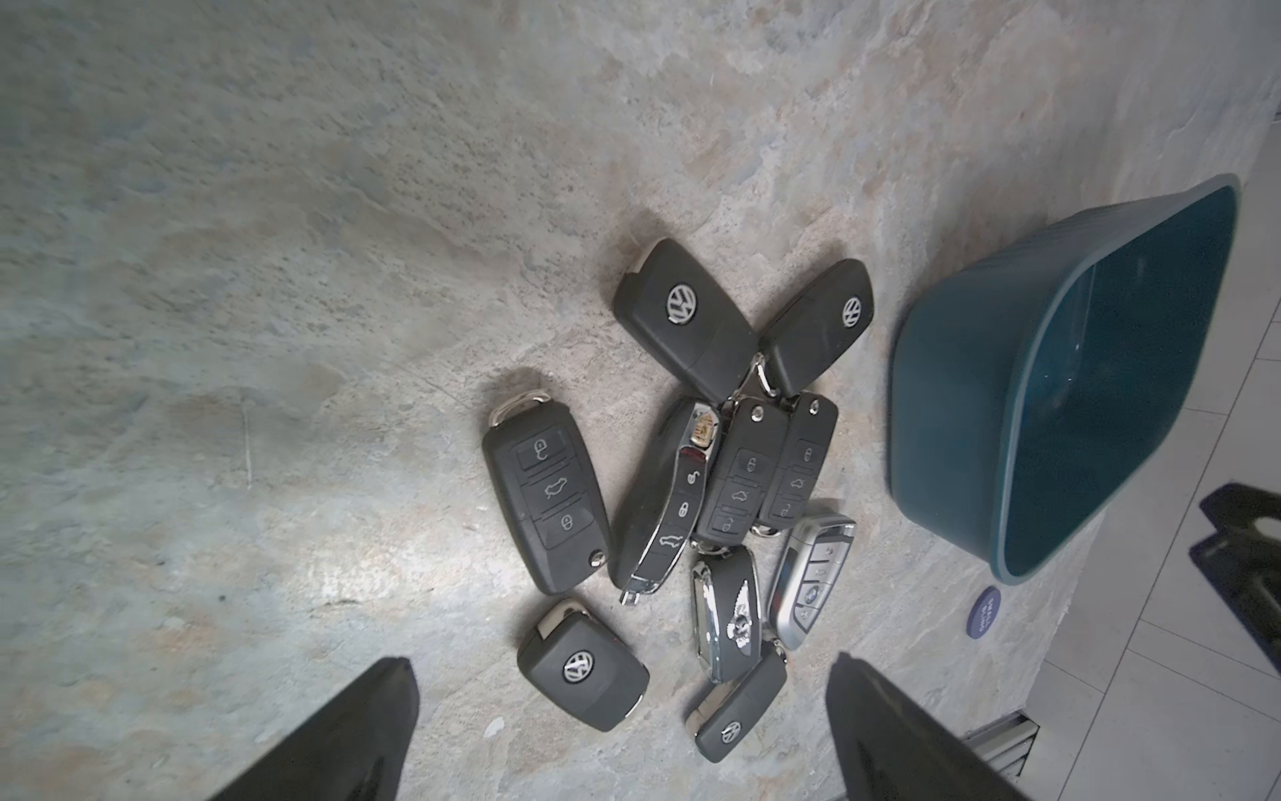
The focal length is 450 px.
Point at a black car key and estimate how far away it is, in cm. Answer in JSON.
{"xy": [536, 452], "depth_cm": 14.6}
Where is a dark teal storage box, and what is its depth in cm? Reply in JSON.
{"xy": [1087, 396], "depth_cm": 34.2}
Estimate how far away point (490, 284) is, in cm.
14.0
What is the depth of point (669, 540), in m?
0.18
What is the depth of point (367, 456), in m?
0.14
